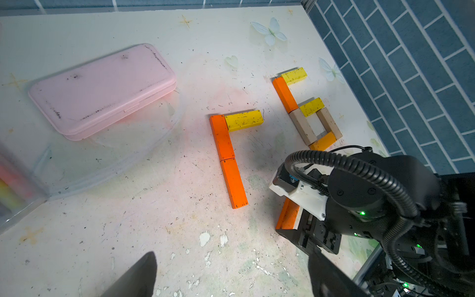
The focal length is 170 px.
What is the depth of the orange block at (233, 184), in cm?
30.2
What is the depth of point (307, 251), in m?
0.25
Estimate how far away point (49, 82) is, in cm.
24.0
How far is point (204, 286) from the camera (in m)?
0.27
